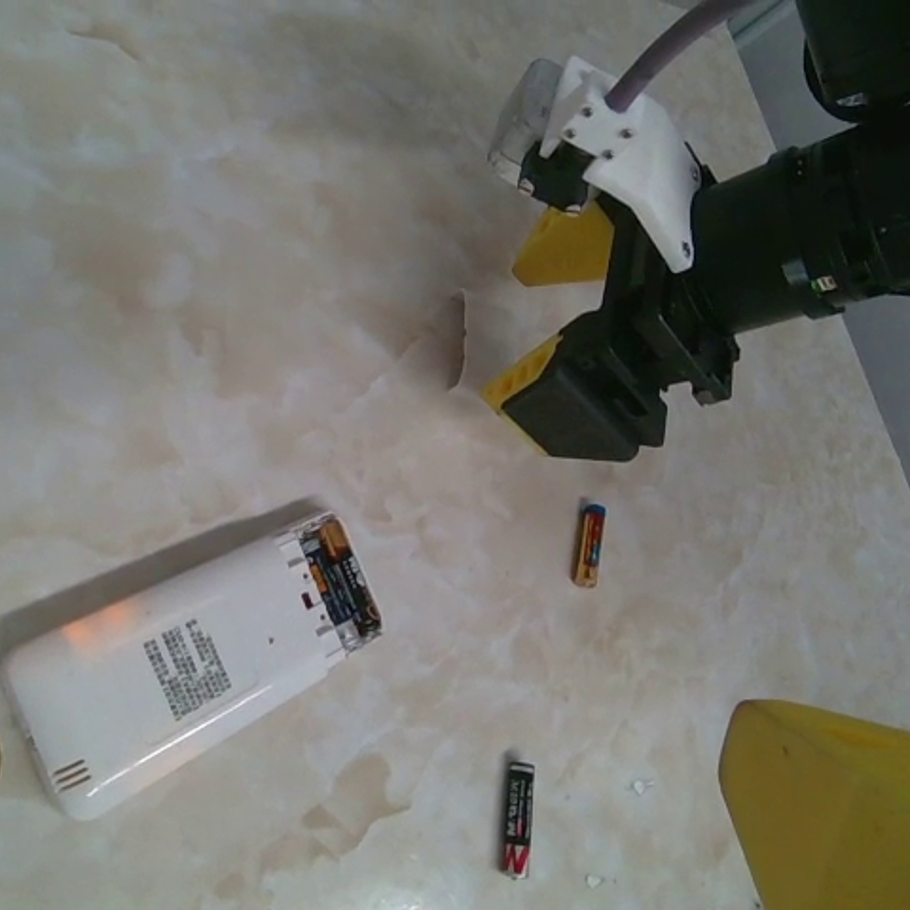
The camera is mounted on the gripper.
| the white remote at [186, 664] approach depth from the gripper tips | 11 cm |
| gripper lateral delta to the white remote at [186, 664] | left 5 cm |
